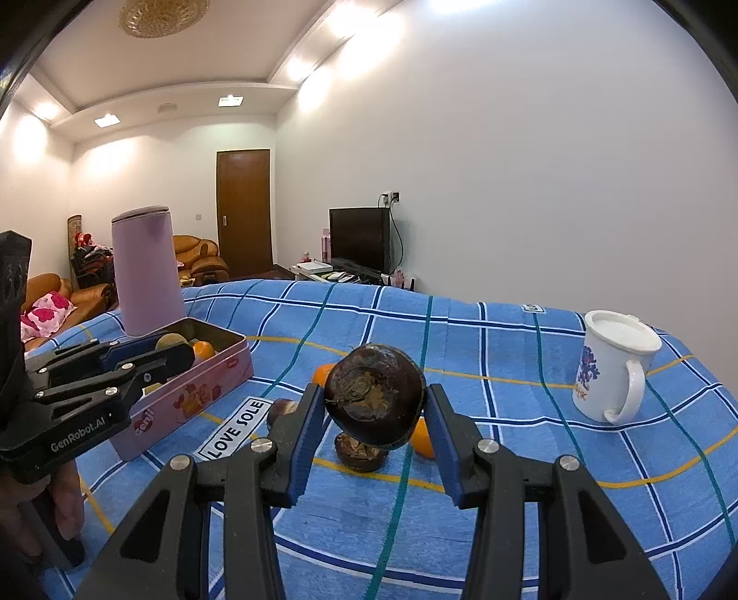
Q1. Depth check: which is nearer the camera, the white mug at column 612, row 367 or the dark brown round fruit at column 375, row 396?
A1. the dark brown round fruit

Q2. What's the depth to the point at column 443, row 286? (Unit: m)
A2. 1.633 meters

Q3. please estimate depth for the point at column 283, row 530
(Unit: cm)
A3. 13.7 centimeters

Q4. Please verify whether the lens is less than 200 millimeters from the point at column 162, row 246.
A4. no

